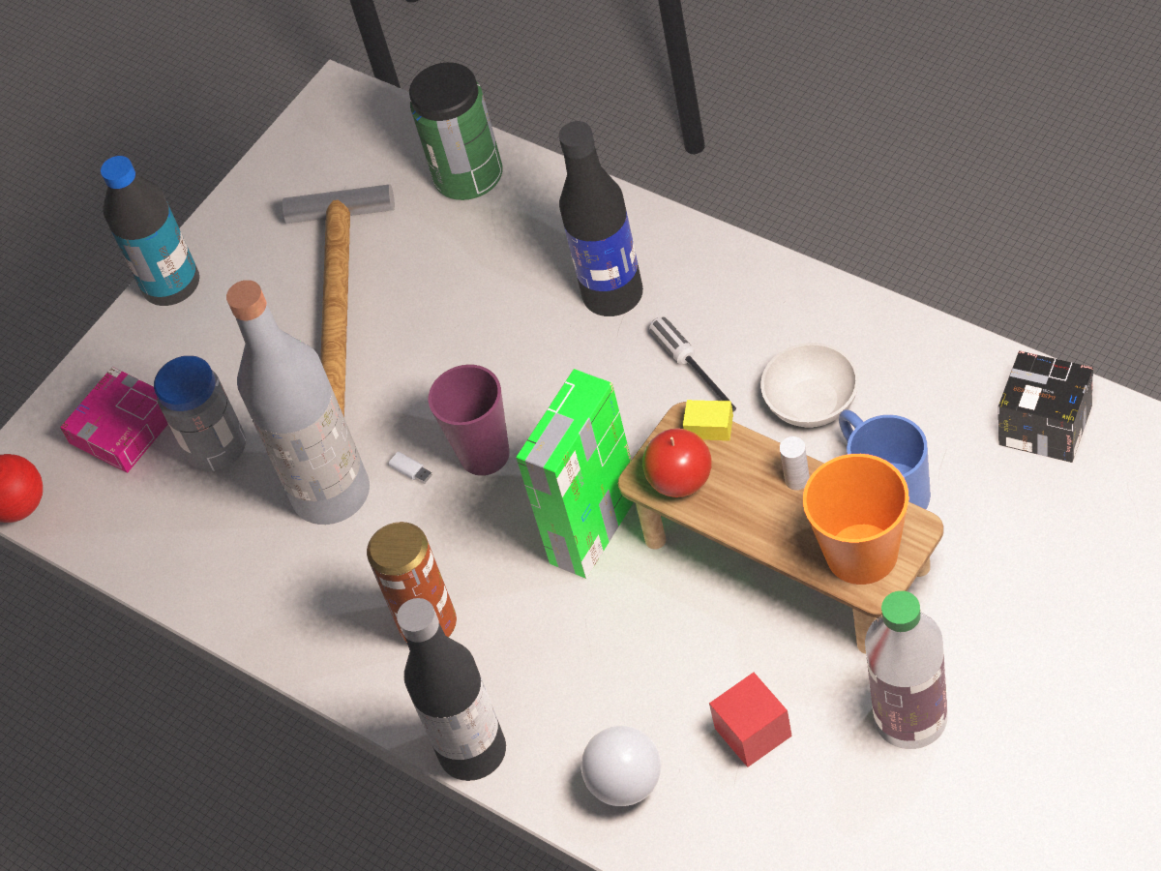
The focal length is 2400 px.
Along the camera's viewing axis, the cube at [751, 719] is 1.99 meters out.
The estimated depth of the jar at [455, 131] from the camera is 2.33 meters.
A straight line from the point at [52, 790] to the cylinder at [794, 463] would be 1.23 meters long.
